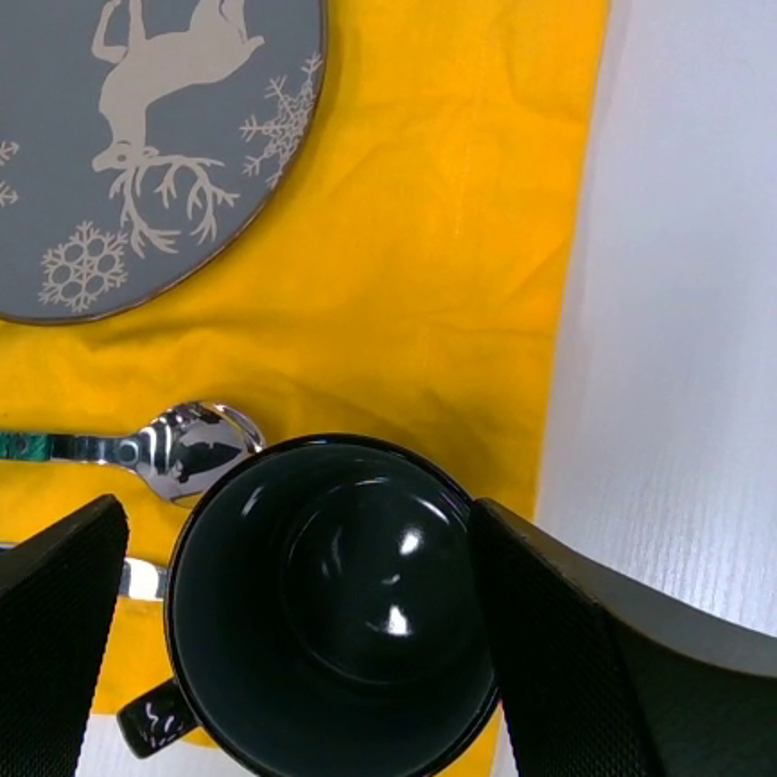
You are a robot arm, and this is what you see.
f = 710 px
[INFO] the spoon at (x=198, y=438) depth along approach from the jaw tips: 0.085 metres
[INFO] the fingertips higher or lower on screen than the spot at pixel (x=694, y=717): Higher
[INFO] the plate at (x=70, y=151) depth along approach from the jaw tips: 0.201 metres
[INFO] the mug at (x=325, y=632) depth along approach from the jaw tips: 0.023 metres
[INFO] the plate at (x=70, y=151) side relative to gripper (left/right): Left
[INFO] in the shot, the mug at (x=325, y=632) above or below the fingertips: Below
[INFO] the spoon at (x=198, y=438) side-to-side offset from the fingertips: Left 0.038 metres
